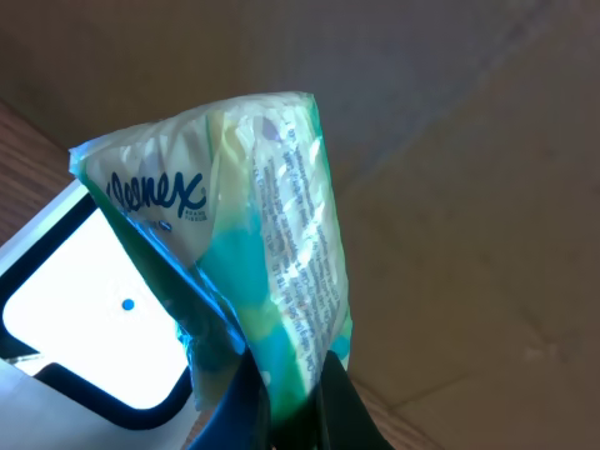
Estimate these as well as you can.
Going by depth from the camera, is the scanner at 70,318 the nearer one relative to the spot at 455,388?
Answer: Yes.
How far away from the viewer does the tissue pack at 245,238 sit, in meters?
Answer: 0.069 meters.
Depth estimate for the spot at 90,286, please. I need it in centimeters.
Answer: 14.1 centimeters.
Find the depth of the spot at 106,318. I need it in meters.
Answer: 0.140 meters.
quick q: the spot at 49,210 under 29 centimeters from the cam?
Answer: Yes.
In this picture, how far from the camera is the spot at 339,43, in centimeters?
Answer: 17.6 centimeters.
